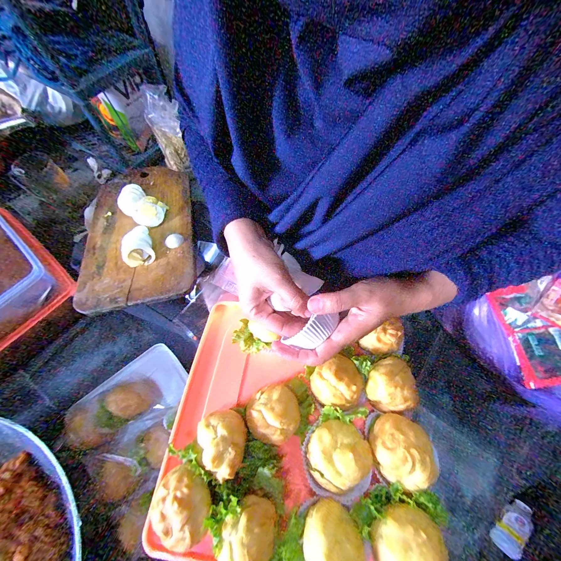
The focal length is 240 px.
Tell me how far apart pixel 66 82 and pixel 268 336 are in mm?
595

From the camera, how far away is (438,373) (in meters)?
0.500

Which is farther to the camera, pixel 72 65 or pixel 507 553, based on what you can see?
pixel 72 65

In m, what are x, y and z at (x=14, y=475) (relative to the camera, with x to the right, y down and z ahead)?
(-0.371, 0.272, 0.340)

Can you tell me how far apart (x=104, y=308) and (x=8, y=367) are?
0.251 m

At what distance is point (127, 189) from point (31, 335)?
0.305 m

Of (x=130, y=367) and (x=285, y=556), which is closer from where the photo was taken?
(x=285, y=556)

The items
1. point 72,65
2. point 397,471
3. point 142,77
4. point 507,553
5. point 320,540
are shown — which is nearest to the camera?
point 320,540

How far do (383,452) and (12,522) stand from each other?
0.481 metres

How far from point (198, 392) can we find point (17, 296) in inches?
12.53

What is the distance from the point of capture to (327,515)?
231 millimetres

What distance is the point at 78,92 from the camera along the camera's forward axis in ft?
1.549

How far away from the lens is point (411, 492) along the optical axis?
244 millimetres

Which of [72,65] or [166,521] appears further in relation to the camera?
[72,65]

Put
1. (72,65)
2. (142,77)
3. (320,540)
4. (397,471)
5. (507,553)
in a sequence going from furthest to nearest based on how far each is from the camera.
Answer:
(142,77), (72,65), (507,553), (397,471), (320,540)

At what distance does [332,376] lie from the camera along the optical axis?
29.3 centimetres

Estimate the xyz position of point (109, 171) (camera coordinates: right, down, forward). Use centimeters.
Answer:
(-44.7, -28.5, 63.6)

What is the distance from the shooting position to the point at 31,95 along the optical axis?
57.4cm

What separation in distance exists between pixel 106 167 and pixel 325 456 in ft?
2.599

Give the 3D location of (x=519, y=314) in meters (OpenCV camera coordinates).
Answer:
(0.370, 0.052, 0.377)

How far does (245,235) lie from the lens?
0.241 metres

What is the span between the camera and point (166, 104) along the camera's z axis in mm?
534

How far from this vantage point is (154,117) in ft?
1.741
